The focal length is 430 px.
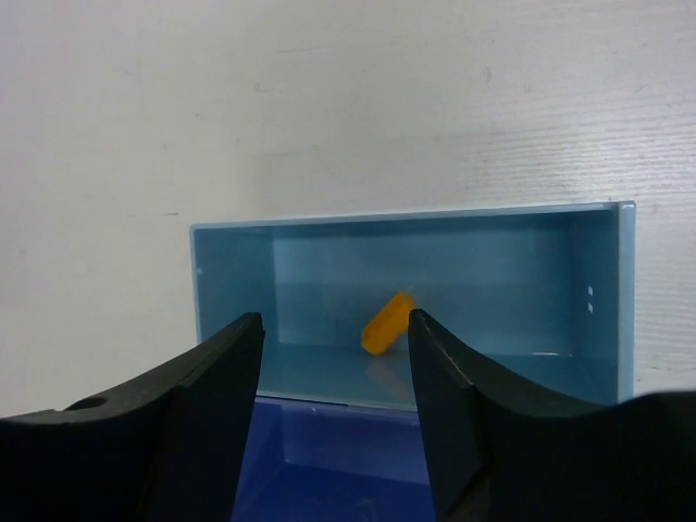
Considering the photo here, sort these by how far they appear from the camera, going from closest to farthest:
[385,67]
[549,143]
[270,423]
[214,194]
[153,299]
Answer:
[549,143]
[385,67]
[270,423]
[214,194]
[153,299]

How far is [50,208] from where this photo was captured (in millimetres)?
314

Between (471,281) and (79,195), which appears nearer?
(471,281)

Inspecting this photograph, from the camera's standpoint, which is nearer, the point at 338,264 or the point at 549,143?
the point at 549,143

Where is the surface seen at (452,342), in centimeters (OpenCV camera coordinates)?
(2.6, 2.0, 10.9)

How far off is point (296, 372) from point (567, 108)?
17.6 centimetres

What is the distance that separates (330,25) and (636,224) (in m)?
0.182

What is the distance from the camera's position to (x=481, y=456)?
66 millimetres

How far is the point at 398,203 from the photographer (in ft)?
0.741

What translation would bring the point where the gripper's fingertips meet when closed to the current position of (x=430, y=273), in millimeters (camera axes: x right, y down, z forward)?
(46, -14, 72)

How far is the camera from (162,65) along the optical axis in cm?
26.9

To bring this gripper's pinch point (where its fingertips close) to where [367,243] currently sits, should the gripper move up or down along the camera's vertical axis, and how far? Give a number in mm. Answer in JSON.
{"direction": "up", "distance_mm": 30}

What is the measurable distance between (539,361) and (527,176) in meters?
0.088

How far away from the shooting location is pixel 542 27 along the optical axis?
196 mm

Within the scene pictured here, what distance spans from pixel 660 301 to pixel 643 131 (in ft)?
0.249

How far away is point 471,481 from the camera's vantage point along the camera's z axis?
0.239 ft

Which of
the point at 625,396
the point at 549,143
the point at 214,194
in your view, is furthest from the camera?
the point at 214,194

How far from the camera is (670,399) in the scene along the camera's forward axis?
0.110ft

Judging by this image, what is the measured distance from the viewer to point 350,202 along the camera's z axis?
0.235 meters

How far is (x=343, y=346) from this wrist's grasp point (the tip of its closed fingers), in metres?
0.095

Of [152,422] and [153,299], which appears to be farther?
[153,299]

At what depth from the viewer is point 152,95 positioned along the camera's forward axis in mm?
274

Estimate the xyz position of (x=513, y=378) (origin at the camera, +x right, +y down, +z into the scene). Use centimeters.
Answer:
(3.3, 2.3, 8.6)

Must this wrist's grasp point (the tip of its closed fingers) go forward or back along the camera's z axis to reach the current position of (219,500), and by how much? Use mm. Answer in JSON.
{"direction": "back", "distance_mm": 50}

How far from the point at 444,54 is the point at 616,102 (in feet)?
0.268

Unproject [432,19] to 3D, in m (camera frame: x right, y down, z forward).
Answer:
(0.041, -0.122, 0.212)

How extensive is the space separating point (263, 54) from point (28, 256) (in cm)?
24.3
